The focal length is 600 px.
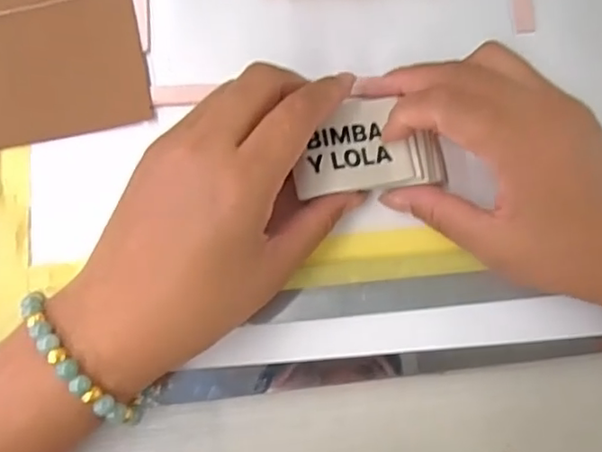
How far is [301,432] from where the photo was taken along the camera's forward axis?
304mm

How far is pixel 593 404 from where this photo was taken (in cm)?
29.6

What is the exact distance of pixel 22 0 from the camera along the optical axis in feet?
1.03

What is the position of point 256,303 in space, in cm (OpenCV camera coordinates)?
(-1.8, 3.3, 26.4)

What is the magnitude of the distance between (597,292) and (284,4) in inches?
8.21

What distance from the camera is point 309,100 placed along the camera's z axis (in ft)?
0.81

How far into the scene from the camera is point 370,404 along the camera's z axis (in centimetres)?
30.5

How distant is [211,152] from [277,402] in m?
0.14

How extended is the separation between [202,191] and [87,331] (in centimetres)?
7.0

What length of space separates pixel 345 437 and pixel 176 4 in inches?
9.24

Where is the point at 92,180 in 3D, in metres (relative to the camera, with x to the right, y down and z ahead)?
(-0.099, -0.023, 0.301)

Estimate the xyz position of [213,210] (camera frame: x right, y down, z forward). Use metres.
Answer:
(-0.032, -0.006, 0.228)

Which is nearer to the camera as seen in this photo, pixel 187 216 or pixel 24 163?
pixel 187 216

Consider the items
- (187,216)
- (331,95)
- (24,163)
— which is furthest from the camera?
(24,163)

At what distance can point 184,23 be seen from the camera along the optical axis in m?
0.31

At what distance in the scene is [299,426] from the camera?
0.999ft

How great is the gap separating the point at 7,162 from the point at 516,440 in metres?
0.28

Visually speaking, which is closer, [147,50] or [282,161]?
[282,161]

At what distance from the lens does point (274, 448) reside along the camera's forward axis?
0.992 feet

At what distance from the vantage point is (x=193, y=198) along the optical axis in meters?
0.23

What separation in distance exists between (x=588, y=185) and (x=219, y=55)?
0.19m

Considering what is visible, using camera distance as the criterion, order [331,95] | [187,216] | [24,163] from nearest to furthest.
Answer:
[187,216] → [331,95] → [24,163]
